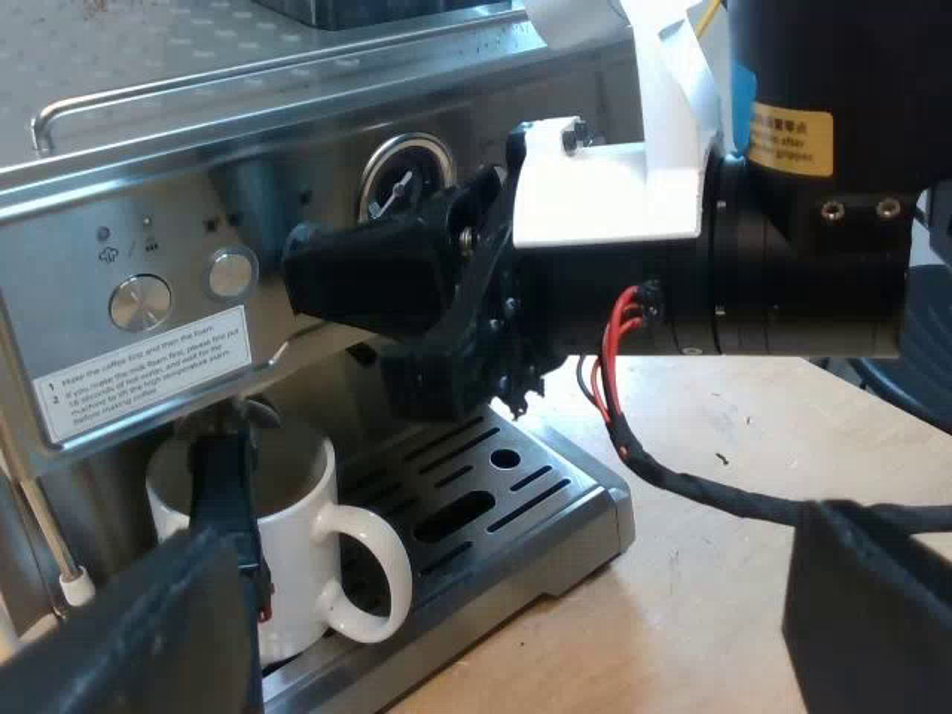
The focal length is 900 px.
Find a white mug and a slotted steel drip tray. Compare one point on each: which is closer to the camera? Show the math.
White mug: at (302, 519), depth: about 38.3 cm
Slotted steel drip tray: at (503, 513), depth: about 51.3 cm
Depths: 38.3 < 51.3
Closer: white mug
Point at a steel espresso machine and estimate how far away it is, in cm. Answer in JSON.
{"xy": [176, 133], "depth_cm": 26.2}
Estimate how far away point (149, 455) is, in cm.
41.5
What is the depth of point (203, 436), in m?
0.340
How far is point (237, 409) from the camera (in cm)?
35.1
